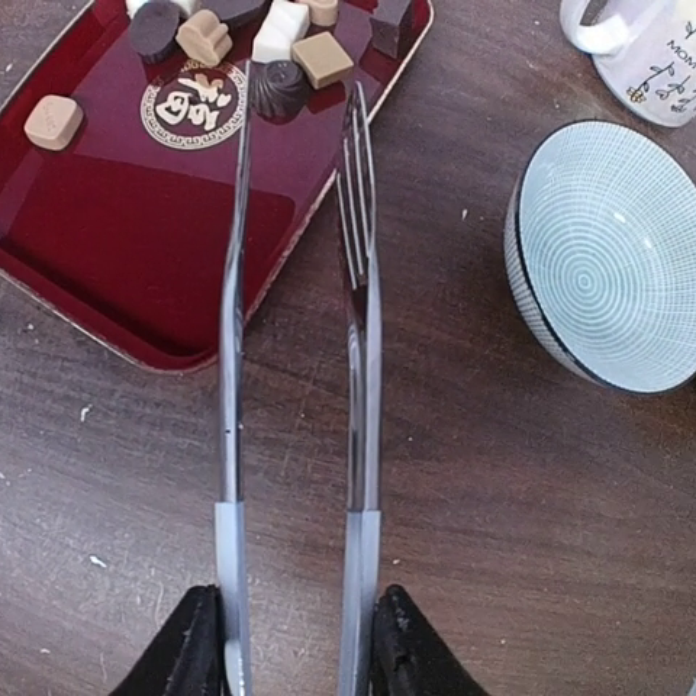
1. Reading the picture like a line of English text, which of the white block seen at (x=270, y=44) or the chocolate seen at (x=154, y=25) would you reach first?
The chocolate.
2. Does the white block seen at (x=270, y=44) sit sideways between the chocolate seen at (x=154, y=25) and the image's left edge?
No.
